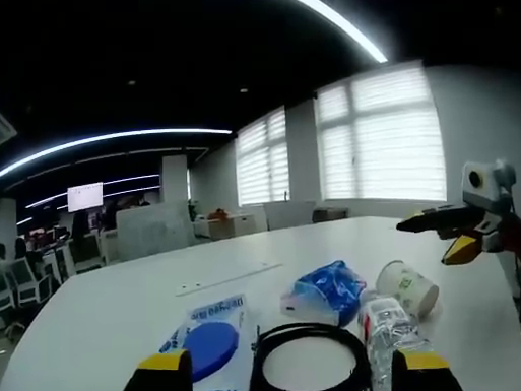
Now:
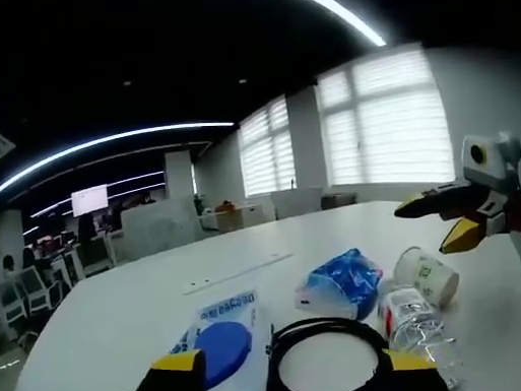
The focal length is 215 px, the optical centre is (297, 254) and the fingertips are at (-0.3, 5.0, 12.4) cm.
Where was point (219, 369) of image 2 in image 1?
[207, 363]
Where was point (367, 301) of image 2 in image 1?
[349, 309]
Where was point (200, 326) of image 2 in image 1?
[190, 326]
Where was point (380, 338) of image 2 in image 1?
[359, 343]
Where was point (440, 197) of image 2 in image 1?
[438, 215]
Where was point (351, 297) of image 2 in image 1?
[334, 304]
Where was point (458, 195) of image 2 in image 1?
[456, 215]
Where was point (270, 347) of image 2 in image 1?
[256, 345]
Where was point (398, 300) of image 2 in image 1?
[377, 307]
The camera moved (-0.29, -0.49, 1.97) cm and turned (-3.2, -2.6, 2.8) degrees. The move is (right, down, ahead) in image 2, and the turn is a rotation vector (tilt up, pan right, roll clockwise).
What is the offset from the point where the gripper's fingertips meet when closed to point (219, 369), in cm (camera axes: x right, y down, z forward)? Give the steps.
Match in image 1: (207, 363)
Lens distortion: large, but it has little effect on this depth
Corrected for the turn = (207, 363) rotated by (3.2, 2.6, -2.8) degrees = (225, 350)
Shift in y = 350 - 369 = -19 px
Pixels from centre = 350 - 254 = 96 px
Depth = (focal length * move down - pixels from centre * move ahead) / shift = (215 * (-0.49) - 96 * 1.97) / (-19) = (-105.35 - 189.12) / (-19) = -294.47 / (-19) = 15.5 cm
Right of the camera: about -6.6 cm
Down from the camera: about 9.7 cm
Offset = (right, down, depth) - fingertips = (-6.6, 9.7, 15.5) - (-0.3, 5.0, 12.4) = (-6.3, 4.7, 3.1) cm
Is that point where the fingertips would close? no
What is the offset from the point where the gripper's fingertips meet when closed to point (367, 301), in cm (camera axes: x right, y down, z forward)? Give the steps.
Match in image 1: (349, 309)
Lens distortion: small
Corrected for the turn = (349, 309) rotated by (3.2, 2.6, -2.8) degrees = (361, 294)
Shift in y = 294 - 301 = -7 px, too small to triangulate
Depth: about 26.6 cm
Right of the camera: about 9.1 cm
Down from the camera: about 6.1 cm
Offset = (right, down, depth) - fingertips = (9.1, 6.1, 26.6) - (-0.3, 5.0, 12.4) = (9.4, 1.1, 14.2) cm
Is that point where the fingertips would close? no
